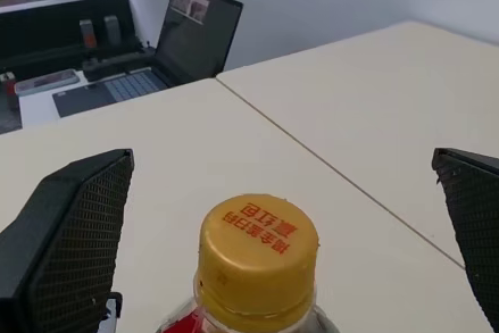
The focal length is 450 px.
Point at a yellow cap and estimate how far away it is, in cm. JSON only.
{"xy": [259, 242], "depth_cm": 9.0}
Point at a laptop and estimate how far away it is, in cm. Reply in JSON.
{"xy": [201, 18], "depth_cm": 100.5}
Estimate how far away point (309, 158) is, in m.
0.473
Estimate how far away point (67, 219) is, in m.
0.068
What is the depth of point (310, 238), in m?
0.091
